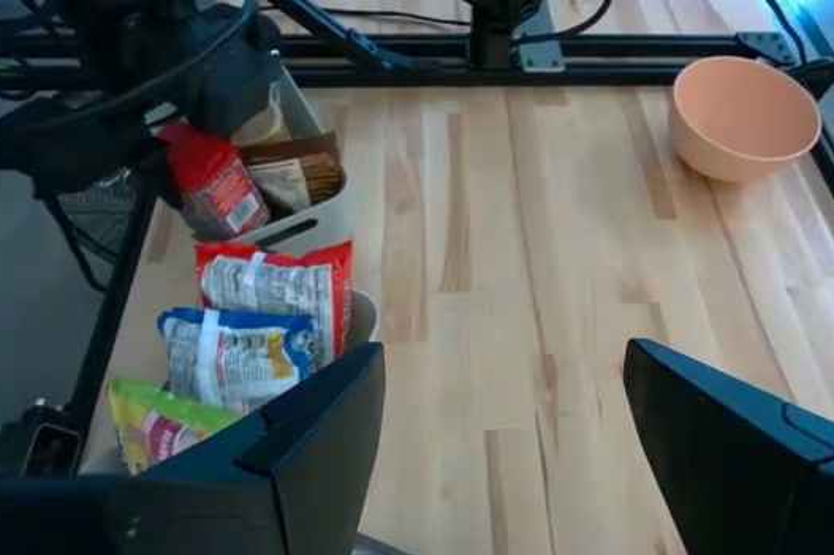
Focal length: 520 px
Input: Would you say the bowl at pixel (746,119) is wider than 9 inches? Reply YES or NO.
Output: NO
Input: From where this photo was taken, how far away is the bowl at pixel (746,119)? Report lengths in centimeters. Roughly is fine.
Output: 57
